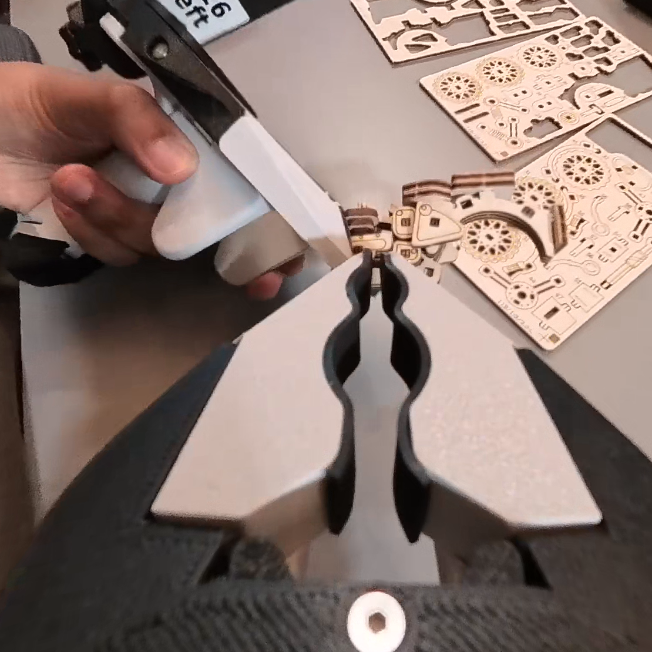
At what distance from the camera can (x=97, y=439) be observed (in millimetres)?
219

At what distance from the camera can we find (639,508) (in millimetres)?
62

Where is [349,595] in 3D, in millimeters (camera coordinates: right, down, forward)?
(3, 29, 54)

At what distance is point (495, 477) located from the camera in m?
0.07

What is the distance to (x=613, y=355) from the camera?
0.699 ft

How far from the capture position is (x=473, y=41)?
326 millimetres

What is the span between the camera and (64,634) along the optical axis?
0.192ft

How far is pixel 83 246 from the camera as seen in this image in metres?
0.21

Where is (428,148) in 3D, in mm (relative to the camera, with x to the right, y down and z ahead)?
(67, -112, 284)

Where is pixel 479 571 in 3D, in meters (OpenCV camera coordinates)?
(0.019, 0.030, 0.058)

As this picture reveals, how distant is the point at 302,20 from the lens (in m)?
0.35

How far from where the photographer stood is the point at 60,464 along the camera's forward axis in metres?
0.21
